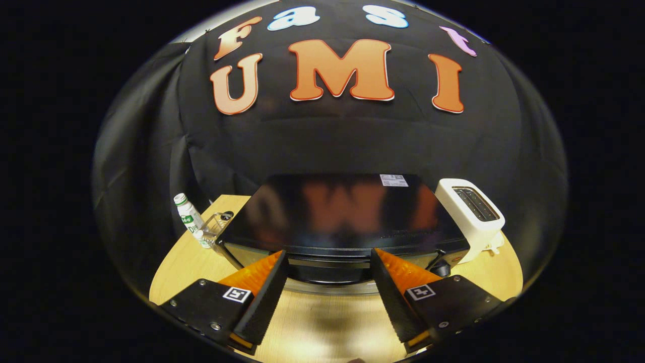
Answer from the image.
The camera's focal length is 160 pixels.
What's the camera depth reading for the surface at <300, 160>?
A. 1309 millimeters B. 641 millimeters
B.
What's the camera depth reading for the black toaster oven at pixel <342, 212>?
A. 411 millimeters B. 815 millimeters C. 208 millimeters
C.
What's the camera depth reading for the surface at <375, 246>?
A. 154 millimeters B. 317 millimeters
A.
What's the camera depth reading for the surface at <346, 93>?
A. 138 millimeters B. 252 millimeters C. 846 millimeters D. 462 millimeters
D.
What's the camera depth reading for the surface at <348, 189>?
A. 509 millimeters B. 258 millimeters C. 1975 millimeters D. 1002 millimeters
B.
